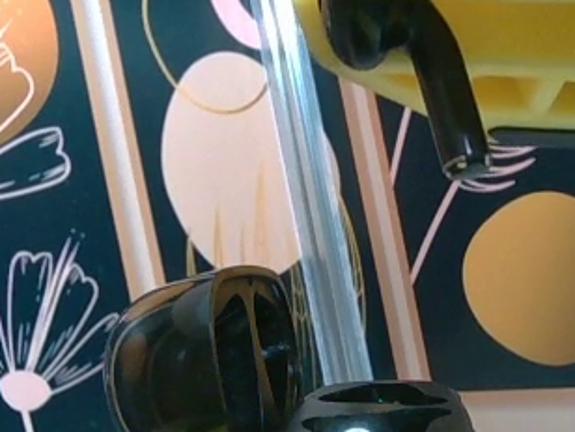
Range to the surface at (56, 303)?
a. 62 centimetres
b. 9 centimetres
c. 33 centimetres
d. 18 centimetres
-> a
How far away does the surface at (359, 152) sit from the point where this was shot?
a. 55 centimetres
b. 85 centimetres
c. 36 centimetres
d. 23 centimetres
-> b
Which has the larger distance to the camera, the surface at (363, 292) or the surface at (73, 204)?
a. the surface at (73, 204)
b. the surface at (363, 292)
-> b
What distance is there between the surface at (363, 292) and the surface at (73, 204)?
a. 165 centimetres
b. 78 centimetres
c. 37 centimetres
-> c
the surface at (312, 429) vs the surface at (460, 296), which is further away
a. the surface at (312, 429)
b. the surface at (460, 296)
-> b
